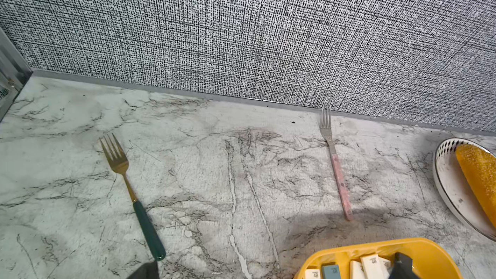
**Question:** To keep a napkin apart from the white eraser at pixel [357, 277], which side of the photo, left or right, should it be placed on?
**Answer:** left

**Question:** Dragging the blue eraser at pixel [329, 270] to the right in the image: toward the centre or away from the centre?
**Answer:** away from the centre

